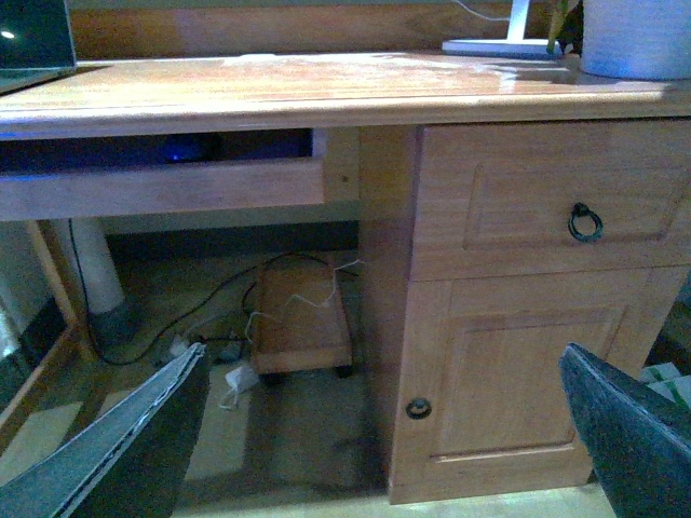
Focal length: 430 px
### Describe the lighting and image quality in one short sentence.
The lighting is dim with a bluish tint toward the edges, and the image is a little soft.

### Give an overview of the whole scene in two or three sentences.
A wooden desk with a drawer and a cabinet door on its right side stands in a dimly lit room. Under the desk, cables and a low wooden platform rest on the floor, while a few partly visible items sit on the desktop. Two dark gripper fingers reach in from the lower corners.

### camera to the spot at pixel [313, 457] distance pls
approximately 90.9 cm

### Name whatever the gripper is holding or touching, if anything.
Nothing; it looks empty.

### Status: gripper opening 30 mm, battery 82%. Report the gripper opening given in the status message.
The gripper opening is 30 mm.

